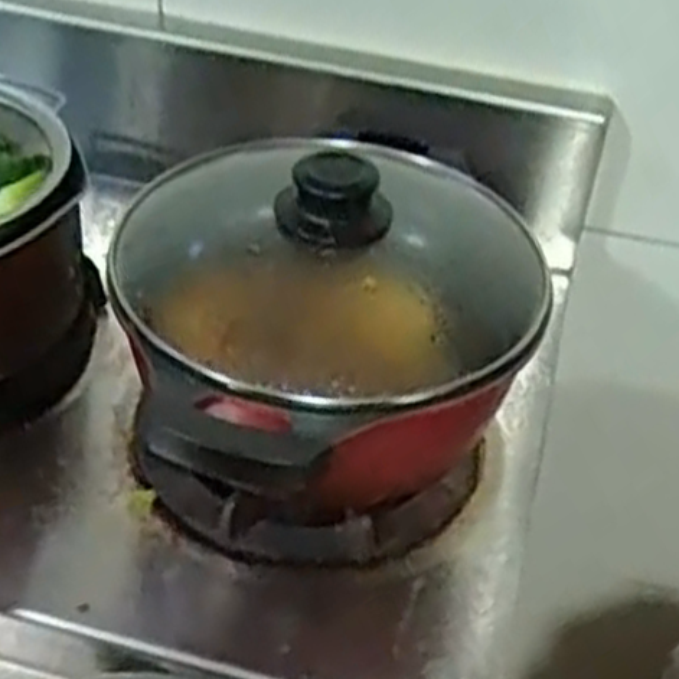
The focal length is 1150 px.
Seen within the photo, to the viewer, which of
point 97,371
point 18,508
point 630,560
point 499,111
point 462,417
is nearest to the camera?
point 462,417

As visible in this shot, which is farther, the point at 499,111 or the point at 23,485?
the point at 499,111

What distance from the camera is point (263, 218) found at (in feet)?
2.343

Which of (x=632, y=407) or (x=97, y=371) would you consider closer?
(x=97, y=371)

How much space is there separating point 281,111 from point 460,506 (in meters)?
0.382

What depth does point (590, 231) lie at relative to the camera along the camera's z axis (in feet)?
2.940

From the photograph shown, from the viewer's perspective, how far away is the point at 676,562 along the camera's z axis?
1027 millimetres

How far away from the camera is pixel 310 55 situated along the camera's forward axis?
2.751 ft

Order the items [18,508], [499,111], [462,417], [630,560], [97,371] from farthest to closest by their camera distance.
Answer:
[630,560]
[499,111]
[97,371]
[18,508]
[462,417]

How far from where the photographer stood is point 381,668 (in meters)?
0.635

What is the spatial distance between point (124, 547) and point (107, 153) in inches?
15.13

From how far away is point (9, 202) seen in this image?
0.690 meters

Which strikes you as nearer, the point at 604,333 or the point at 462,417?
the point at 462,417

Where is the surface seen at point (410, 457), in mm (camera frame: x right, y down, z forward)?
(37, 63, 613)

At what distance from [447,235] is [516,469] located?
0.507 feet

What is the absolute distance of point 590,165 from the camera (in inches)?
34.52

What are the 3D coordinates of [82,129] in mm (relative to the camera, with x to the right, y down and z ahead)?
(-205, -168, 909)

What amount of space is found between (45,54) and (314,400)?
494mm

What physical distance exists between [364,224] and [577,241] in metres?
0.322

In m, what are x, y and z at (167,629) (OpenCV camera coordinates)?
(-0.096, 0.162, 0.644)

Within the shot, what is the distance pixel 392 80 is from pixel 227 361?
0.323 m

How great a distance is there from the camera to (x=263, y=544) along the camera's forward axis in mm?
671

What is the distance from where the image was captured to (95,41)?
34.84 inches
